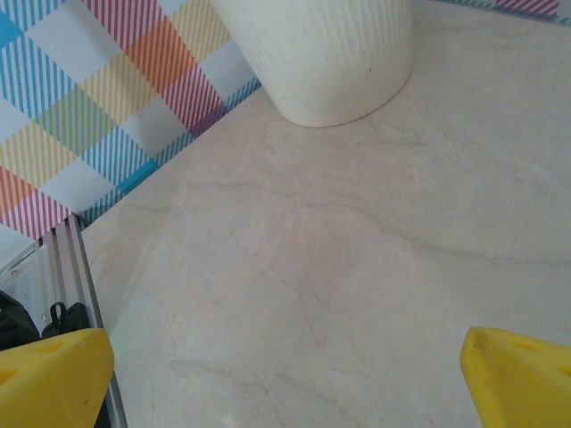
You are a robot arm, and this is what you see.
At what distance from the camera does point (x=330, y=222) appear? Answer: I'd say 16.4 in.
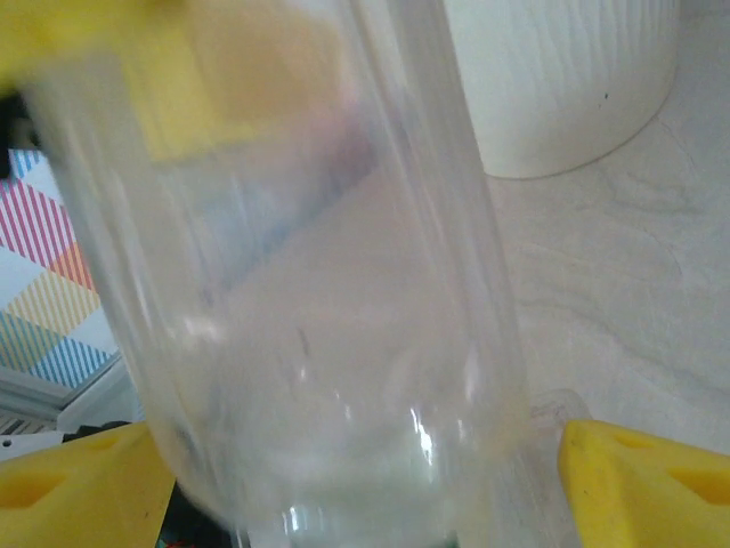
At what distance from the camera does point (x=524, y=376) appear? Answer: I'd say 13.6 in.
